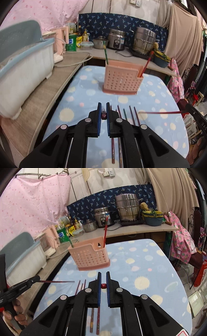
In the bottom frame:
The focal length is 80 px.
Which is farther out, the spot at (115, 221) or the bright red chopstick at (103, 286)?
The spot at (115, 221).
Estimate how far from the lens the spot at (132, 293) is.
0.252m.
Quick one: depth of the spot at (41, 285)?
0.344m.
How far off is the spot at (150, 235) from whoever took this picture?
0.740m.
